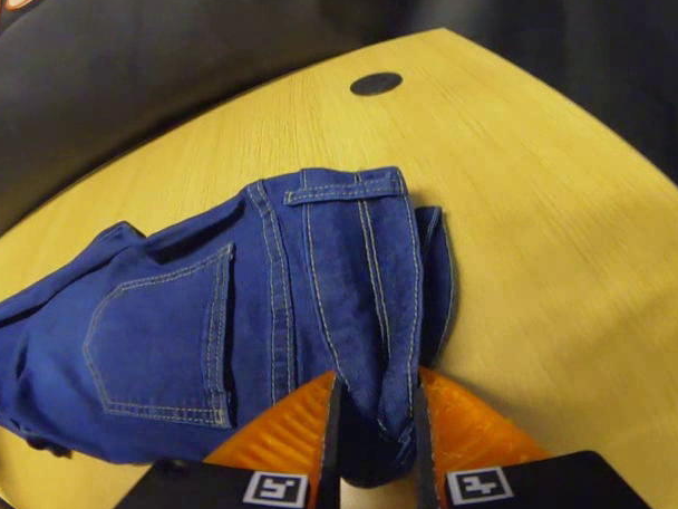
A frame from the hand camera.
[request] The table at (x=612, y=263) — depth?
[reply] 14.1 cm
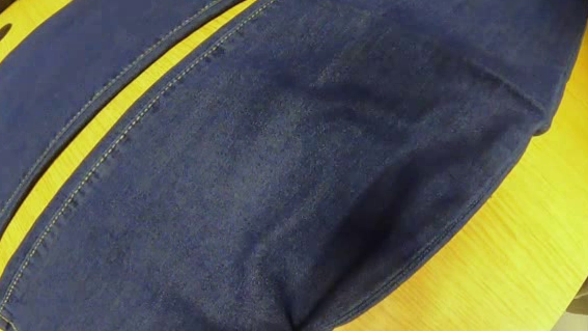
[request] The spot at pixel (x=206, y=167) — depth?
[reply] 15.7 cm
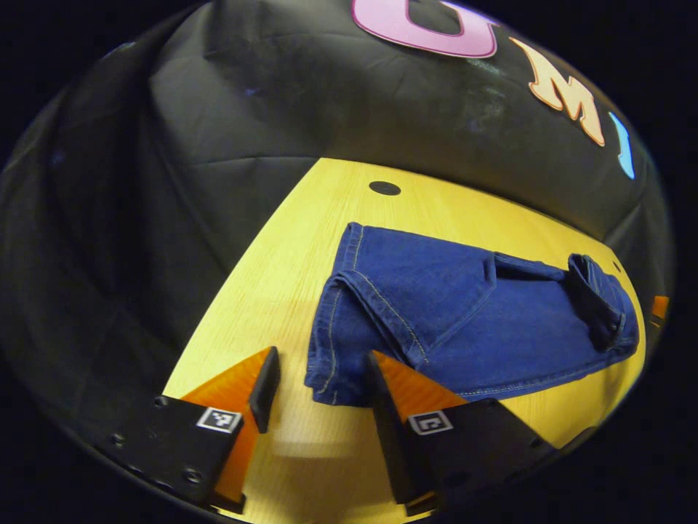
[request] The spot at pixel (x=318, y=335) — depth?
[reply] 14.6 cm
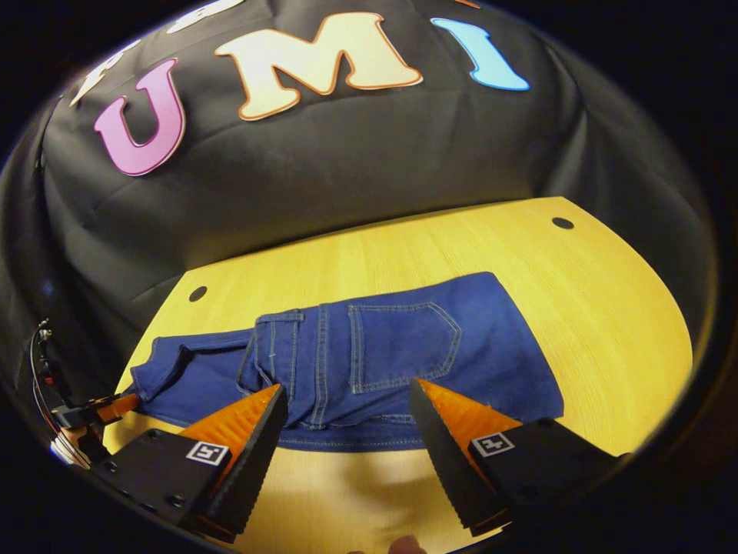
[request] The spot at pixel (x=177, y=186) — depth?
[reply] 38.9 cm
